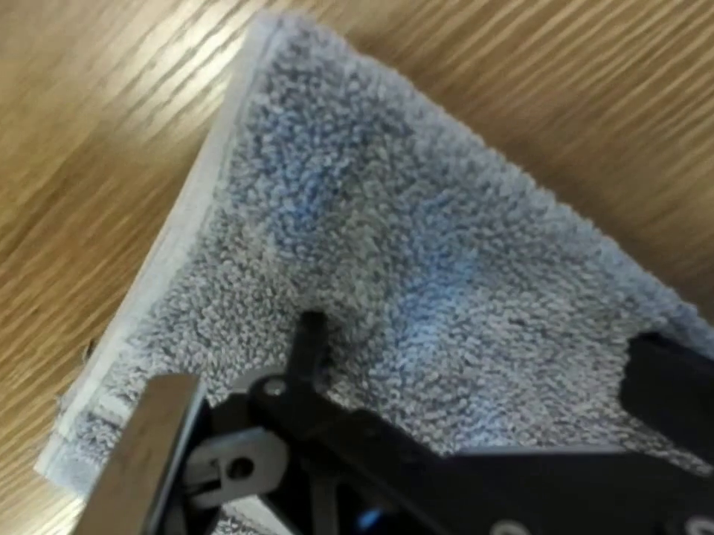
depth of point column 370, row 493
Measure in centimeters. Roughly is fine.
~8 centimeters.
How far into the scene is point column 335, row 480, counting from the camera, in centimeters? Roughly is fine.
~9 centimeters.
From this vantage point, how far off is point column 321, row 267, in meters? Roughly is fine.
~0.15 meters.
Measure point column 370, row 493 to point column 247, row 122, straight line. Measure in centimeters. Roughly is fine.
~9 centimeters.
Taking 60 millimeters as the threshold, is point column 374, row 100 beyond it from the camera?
Yep.
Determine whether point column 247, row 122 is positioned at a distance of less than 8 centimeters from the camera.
Nope.
